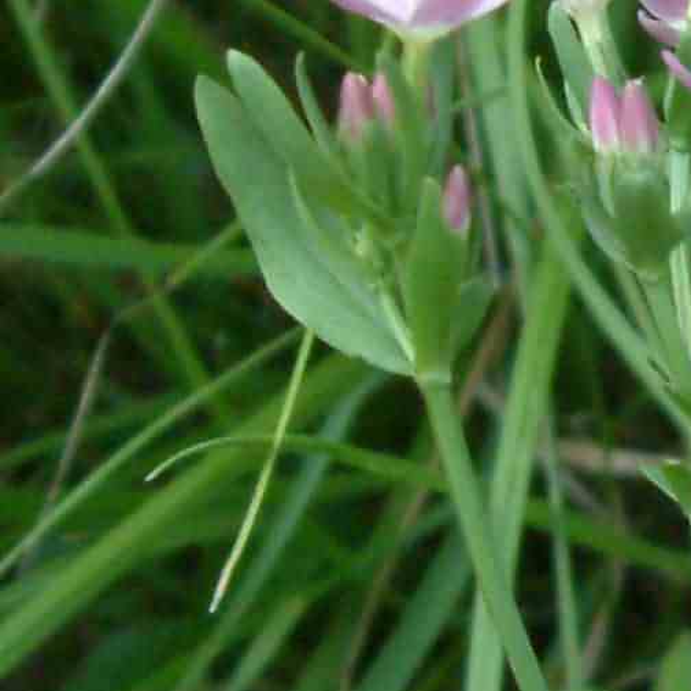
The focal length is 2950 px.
the green leaf at <292, 240> camera distance = 157 mm
pixel <299, 255> depth estimate = 156 mm
pixel <368, 225> depth value = 150 mm
